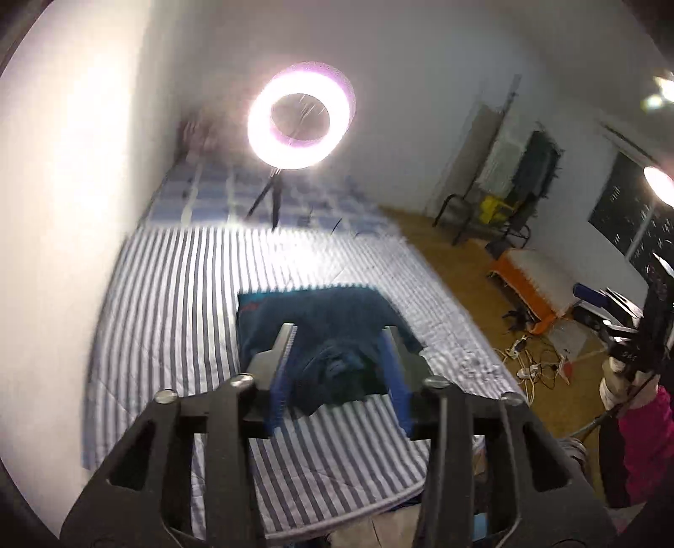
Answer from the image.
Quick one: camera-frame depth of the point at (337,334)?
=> about 42.3 centimetres
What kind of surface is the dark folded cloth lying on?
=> a striped sheet
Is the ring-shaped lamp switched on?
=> Yes, the ring-shaped lamp is glowing brightly.
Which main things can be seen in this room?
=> ring light, bed, dark cloth, chair, window, cables, gripper
